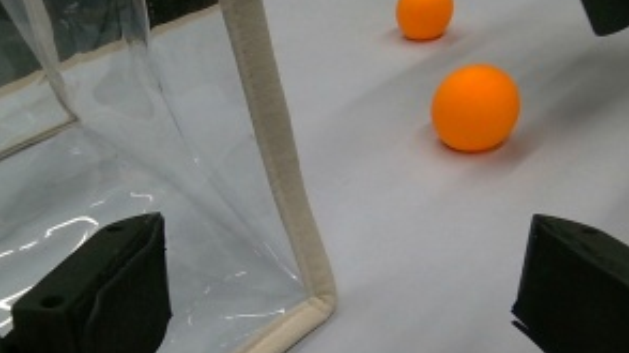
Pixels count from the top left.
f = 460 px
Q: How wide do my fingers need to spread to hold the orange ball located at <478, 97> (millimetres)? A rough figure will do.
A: It's about 38mm across.
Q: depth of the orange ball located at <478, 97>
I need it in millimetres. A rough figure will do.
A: The depth is 206mm.
